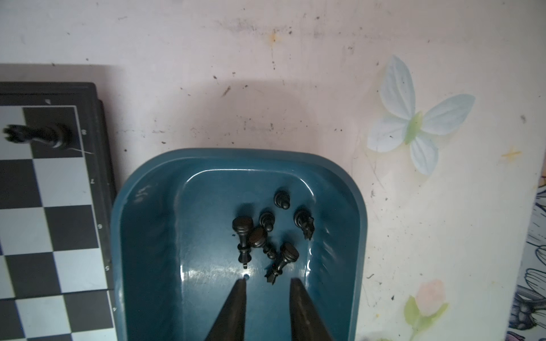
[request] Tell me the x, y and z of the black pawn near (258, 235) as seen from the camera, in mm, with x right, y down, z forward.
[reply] (-8, 47, 176)
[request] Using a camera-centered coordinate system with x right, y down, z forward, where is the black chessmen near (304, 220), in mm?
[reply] (34, 35, 176)
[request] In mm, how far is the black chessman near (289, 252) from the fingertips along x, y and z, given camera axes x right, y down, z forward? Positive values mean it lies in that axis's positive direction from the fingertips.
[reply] (21, 13, 86)
